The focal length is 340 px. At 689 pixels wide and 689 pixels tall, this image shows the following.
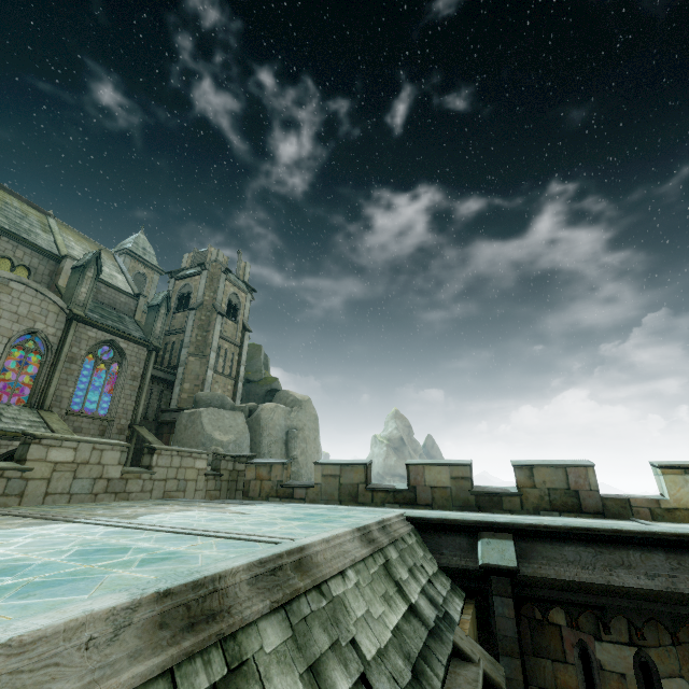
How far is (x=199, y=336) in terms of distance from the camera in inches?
1220

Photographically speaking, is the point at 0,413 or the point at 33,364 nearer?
the point at 0,413

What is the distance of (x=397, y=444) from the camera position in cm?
7600

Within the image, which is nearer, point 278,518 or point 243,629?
point 243,629

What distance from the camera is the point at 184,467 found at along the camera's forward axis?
1310 cm

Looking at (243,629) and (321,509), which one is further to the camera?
(321,509)

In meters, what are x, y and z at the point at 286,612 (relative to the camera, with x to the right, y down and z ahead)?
(-0.54, 2.52, 3.24)

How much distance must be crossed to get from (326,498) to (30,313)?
68.3ft

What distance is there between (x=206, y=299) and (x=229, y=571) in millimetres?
32210

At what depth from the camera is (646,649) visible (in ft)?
21.5

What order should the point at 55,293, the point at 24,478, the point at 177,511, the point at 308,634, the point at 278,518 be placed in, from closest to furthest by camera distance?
the point at 308,634, the point at 278,518, the point at 177,511, the point at 24,478, the point at 55,293

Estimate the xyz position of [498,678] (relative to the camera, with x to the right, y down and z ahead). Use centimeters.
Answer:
(237, 512, 528)

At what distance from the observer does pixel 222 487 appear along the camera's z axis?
14766 mm

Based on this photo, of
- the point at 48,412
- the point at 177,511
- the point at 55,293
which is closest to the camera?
the point at 177,511

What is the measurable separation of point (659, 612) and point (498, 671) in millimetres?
3714

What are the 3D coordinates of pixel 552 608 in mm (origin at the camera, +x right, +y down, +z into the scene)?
(4358, 5529, 7207)

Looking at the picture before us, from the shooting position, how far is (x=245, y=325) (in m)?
35.4

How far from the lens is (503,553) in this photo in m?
7.40

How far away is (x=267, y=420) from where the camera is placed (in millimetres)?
29031

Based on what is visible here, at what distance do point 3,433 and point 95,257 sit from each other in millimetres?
12816

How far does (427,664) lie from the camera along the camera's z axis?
4480 mm

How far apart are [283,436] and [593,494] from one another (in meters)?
24.2

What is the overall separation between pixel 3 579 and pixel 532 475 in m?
12.4
